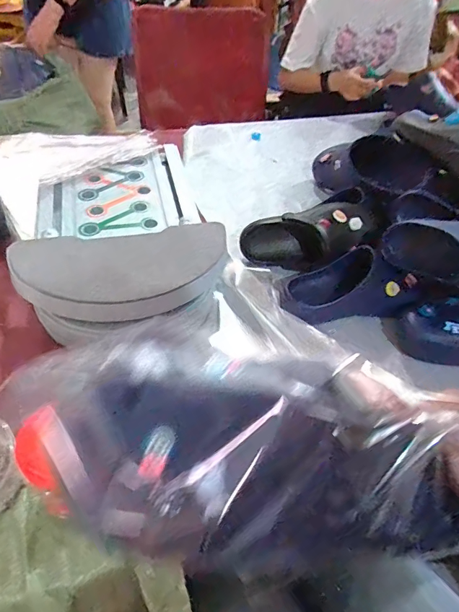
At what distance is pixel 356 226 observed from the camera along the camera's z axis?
72.8cm

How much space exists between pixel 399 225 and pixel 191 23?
0.992 m

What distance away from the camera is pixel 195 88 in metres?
1.363

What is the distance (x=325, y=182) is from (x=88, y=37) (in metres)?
0.939

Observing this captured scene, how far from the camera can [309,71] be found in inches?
47.32

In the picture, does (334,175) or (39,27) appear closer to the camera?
(334,175)

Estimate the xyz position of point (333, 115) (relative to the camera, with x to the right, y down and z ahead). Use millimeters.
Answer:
(284, -518, 1143)

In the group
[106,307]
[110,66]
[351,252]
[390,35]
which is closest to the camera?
[106,307]

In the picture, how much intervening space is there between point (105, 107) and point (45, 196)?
0.862m

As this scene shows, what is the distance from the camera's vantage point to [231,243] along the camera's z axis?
2.614ft

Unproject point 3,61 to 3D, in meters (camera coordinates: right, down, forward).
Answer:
(-0.656, -0.711, 1.221)

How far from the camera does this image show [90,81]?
1382mm

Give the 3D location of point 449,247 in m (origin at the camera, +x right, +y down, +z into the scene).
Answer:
(0.317, -0.085, 0.604)

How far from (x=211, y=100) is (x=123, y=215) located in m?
0.812

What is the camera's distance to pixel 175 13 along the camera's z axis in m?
1.231

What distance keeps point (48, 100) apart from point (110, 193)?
21.96 inches

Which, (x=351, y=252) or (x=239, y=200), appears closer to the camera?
(x=351, y=252)

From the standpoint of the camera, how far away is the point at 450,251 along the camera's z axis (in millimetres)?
605

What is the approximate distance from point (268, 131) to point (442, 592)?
3.202 feet

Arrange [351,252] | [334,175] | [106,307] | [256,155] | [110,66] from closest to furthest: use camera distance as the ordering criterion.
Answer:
[106,307] < [351,252] < [334,175] < [256,155] < [110,66]

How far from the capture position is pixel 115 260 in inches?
25.26

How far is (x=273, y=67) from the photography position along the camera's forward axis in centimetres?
148.2

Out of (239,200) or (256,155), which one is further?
(256,155)
